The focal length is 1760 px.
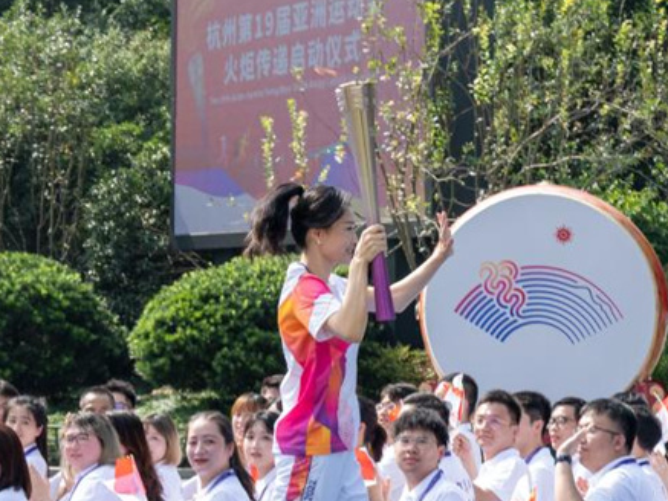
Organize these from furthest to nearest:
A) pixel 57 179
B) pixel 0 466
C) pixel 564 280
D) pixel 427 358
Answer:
1. pixel 57 179
2. pixel 427 358
3. pixel 564 280
4. pixel 0 466

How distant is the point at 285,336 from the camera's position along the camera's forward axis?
521cm

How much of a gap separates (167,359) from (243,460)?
8.27 metres

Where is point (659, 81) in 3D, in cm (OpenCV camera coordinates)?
(360, -187, 1942)

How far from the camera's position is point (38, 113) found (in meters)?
22.4

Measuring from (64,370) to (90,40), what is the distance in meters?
9.48

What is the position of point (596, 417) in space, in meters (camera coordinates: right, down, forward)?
(0.89, 0.57, 5.95)

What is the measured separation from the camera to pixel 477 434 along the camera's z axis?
7.51 metres

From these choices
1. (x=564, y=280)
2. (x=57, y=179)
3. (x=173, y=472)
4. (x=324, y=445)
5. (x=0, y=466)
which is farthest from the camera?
(x=57, y=179)

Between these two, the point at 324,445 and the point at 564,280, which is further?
the point at 564,280

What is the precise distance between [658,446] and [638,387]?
310cm

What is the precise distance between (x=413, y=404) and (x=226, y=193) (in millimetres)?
11262

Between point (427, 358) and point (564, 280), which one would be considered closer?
point (564, 280)

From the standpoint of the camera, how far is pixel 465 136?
16436 millimetres

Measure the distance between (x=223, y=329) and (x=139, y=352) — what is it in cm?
92

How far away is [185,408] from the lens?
1751cm

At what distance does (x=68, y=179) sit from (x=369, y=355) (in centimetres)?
821

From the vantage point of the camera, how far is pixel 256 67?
18.0 meters

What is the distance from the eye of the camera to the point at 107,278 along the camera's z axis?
72.7 feet

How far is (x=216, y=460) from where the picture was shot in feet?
20.9

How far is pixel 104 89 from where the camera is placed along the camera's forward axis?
23.2 metres

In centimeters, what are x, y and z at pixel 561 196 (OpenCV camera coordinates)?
(131, -31, 1008)

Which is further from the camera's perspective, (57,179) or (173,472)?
(57,179)
